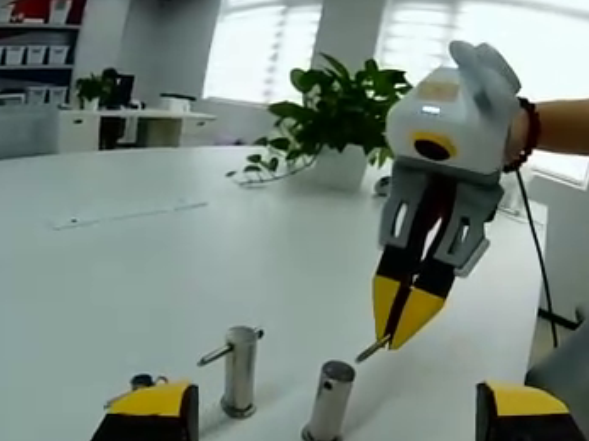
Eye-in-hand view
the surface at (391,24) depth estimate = 248 centimetres
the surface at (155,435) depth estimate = 7 centimetres
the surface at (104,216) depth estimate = 52 centimetres
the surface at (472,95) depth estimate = 17 centimetres
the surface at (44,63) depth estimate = 372 centimetres
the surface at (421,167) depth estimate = 23 centimetres
